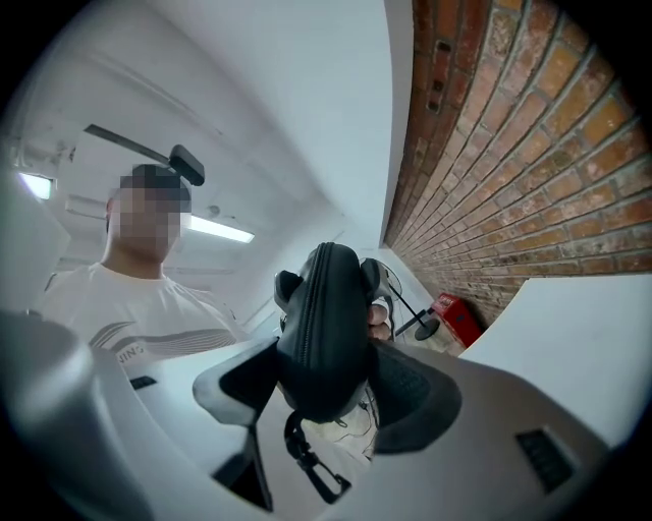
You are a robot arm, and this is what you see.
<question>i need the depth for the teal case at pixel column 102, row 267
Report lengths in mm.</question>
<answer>Teal case not visible</answer>
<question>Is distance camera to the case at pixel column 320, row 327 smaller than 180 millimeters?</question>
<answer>Yes</answer>
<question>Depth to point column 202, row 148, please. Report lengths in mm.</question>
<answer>1159 millimeters</answer>
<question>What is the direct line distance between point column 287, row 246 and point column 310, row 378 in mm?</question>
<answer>3352 millimeters</answer>
